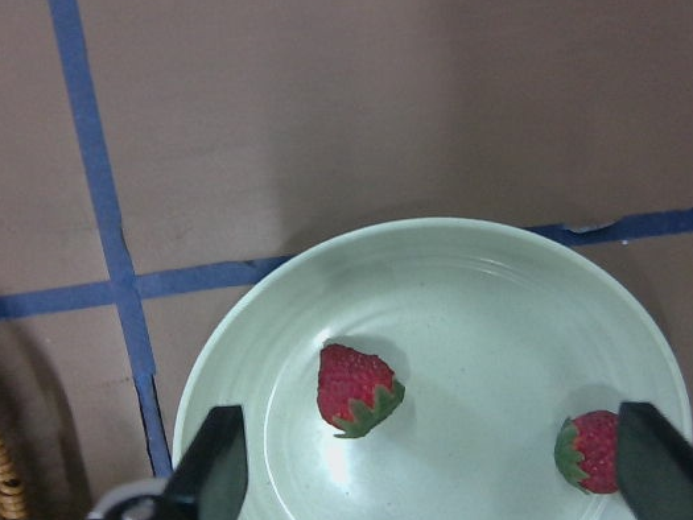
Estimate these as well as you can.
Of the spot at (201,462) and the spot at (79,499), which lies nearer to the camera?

the spot at (201,462)

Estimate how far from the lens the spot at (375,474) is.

~0.253 metres

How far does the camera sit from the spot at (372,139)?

~0.230 metres

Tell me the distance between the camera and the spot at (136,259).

~0.244 metres

